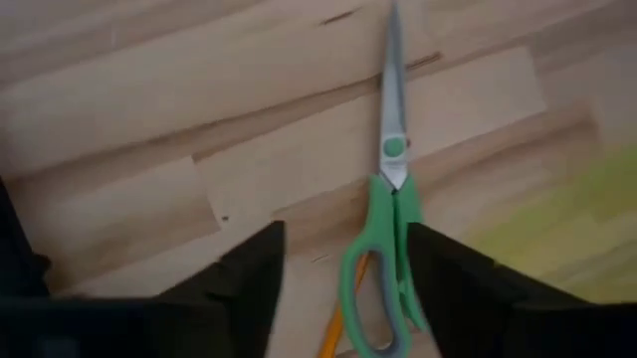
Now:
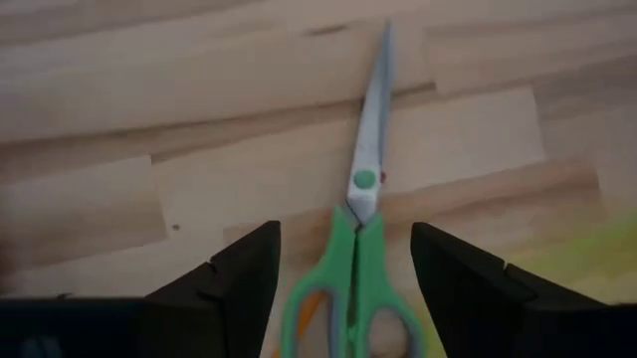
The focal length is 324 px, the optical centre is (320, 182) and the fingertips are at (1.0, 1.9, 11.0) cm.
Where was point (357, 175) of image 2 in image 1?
[386, 145]
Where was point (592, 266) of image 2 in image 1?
[599, 202]
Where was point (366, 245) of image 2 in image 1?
[404, 204]
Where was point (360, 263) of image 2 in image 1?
[401, 221]
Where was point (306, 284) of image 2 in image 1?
[356, 247]
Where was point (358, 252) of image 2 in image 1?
[398, 211]
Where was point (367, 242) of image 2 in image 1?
[404, 202]
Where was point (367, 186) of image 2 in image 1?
[397, 154]
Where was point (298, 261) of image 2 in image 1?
[341, 230]
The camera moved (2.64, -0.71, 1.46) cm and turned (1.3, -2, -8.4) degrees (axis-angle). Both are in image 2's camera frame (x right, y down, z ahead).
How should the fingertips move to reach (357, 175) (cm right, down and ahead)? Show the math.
In image 1: (386, 145)
Lens distortion: small
Corrected for the turn = (386, 145) rotated by (-1.3, 2, 8.4) degrees = (402, 163)
Shift in x = 402 - 357 = 45 px
Pixels from centre = 402 - 320 = 82 px
Depth = (focal length · move right - pixels from centre · move ahead) / shift = (324 · 2.64 - 82 · 1.46) / 45 = (855.36 - 119.72) / 45 = 735.64 / 45 = 16.3 cm
Right of the camera = (x - centre x) · depth / focal length = (357 - 320) · 16.3 / 324 = 1.9 cm
Down from the camera = (y - centre y) · depth / focal length = (175 - 182) · 16.3 / 324 = -0.4 cm
Offset = (right, down, depth) - fingertips = (1.9, -0.4, 16.3) - (1.0, 1.9, 11.0) = (0.9, -2.3, 5.3) cm
Between the fingers? no
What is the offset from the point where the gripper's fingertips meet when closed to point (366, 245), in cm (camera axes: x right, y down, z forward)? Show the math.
In image 1: (404, 204)
Lens distortion: small
Corrected for the turn = (404, 204) rotated by (-1.3, 2, 8.4) degrees = (412, 225)
Shift in x = 412 - 366 = 46 px
Pixels from centre = 412 - 320 = 92 px
Depth = (focal length · move right - pixels from centre · move ahead) / shift = (324 · 2.64 - 92 · 1.46) / 46 = (855.36 - 134.32) / 46 = 721.04 / 46 = 15.7 cm
Right of the camera = (x - centre x) · depth / focal length = (366 - 320) · 15.7 / 324 = 2.2 cm
Down from the camera = (y - centre y) · depth / focal length = (245 - 182) · 15.7 / 324 = 3.1 cm
Offset = (right, down, depth) - fingertips = (2.2, 3.1, 15.7) - (1.0, 1.9, 11.0) = (1.2, 1.2, 4.7) cm
Between the fingers? no
